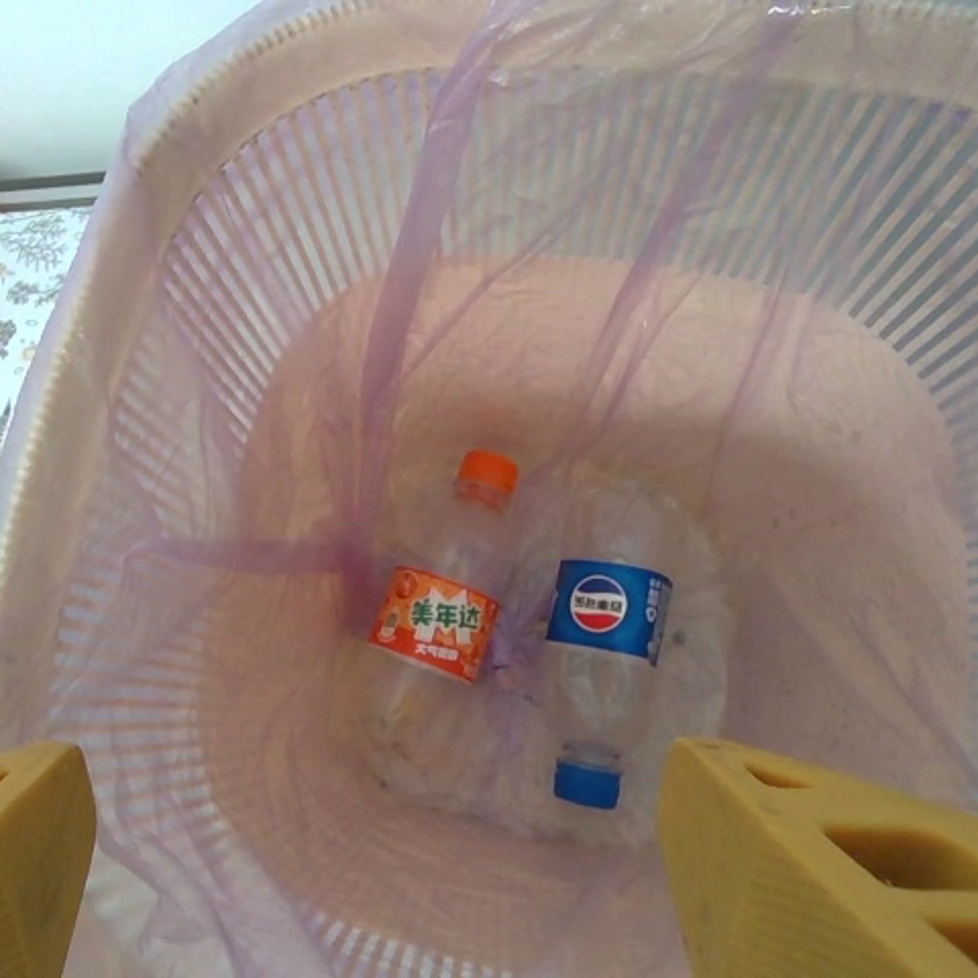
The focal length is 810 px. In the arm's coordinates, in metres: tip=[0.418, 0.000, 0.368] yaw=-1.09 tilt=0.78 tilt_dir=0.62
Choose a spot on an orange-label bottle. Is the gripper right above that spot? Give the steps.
Orange-label bottle: at (435, 620)
Where the gripper would land: (463, 756)
Error right in the picture: about -0.010 m
Error up in the picture: about 0.061 m
Picture right, in the arm's axes = (cos(yaw), sin(yaw)) = (cos(-1.09), sin(-1.09)) = (0.462, -0.887)
Picture up, in the arm's axes = (-sin(yaw), cos(yaw)) = (0.887, 0.462)
Move = error right * picture right + error up * picture up = -0.010 * (0.462, -0.887) + 0.061 * (0.887, 0.462) = (0.049, 0.037) m
Target = tip + move = (0.418, 0.000) + (0.049, 0.037) = (0.467, 0.037) m
Distance to move = sqrt(0.049^2 + 0.037^2) = 0.061 m
Lined up (within 0.02 m)? 0.061 >= 0.02, so no
